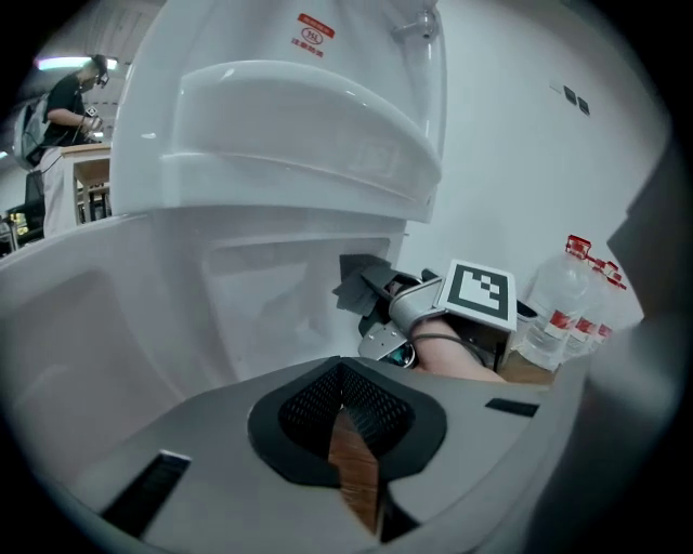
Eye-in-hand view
### How far is it from the point at <416, 147> over to the point at <312, 411>? Measure in centimeters.
16.5

### what is distance of the point at <484, 374> to the camera
Measure in centimeters.
9.5

### From where this photo was taken, how far away is the point at <461, 294>? Measure in centimeters.
12.1

### what is distance between the point at <380, 300> and the point at <219, 285>
Measure in centimeters.
17.2

### Is the point at <301, 218> farther from the camera than the point at <380, 300>, or is it the other way around?
point at <380, 300>

### Report the depth value at the point at <312, 411>. Measure in centimeters.
7.0

